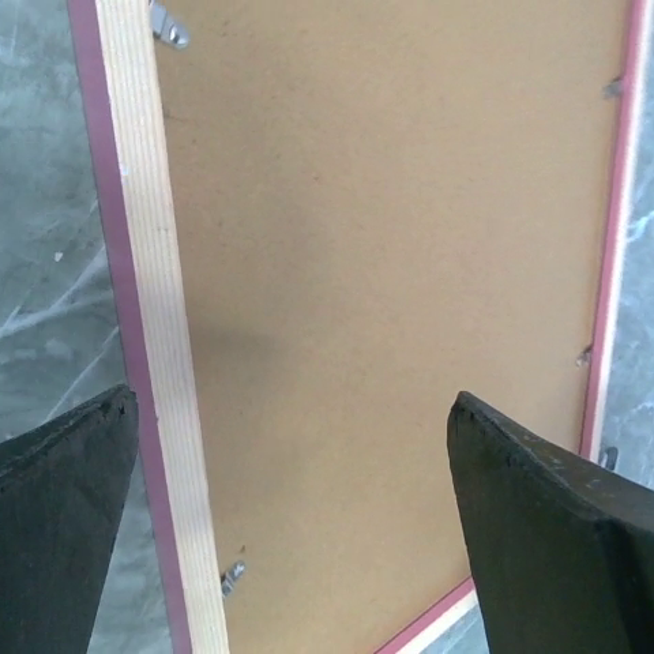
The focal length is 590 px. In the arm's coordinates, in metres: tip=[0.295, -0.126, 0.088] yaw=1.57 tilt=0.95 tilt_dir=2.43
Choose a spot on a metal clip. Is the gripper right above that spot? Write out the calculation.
Metal clip: at (168, 30)
Going straight down, the gripper lands at: (163, 347)
Gap right in the image ≈ 0.009 m
Gap up in the image ≈ 0.101 m
Image right, in the arm's axes = (cos(yaw), sin(yaw)) = (cos(1.57), sin(1.57)) = (0.001, 1.000)
Image up, in the arm's axes = (-sin(yaw), cos(yaw)) = (-1.000, 0.001)
Move = gap right × image right + gap up × image up = 0.009 × (0.001, 1.000) + 0.101 × (-1.000, 0.001) = (-0.101, 0.009) m
Target = tip + move = (0.295, -0.126) + (-0.101, 0.009) = (0.194, -0.117) m
Length of the move = √((-0.101)² + 0.009²) = 0.101 m
Lined up (within 0.02 m)? 0.101 ≥ 0.02, so no
